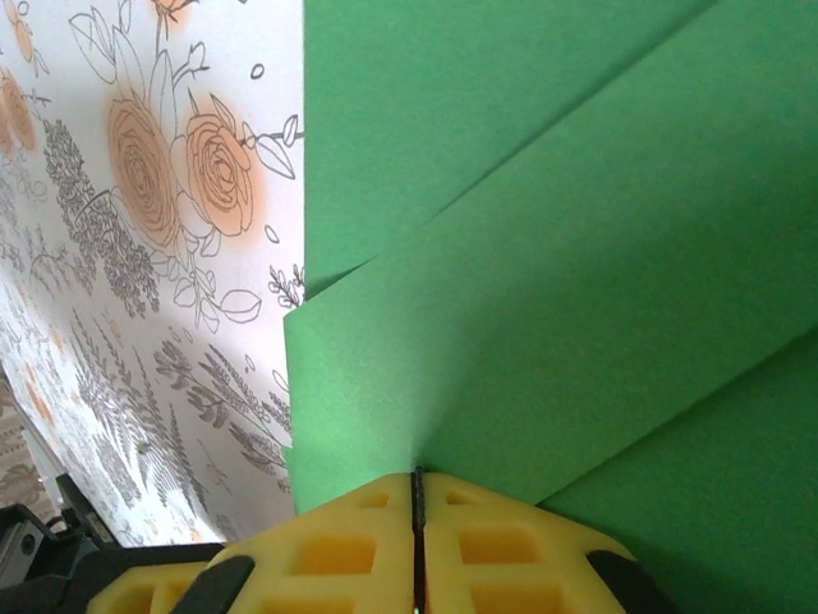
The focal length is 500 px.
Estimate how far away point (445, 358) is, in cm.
7.9
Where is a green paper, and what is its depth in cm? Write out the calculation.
Location: (632, 262)
Opposite edges: (495, 173), (671, 416)
Size in pixels = sqrt((671 - 495)^2 + (416 - 173)^2) = 300 px
Real size ≈ 3.6 cm
Depth = focal length * real size / size in pixels = 500 * 3.6 / 300 = 6.0 cm
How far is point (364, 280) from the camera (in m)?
0.085
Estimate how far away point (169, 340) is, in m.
0.161
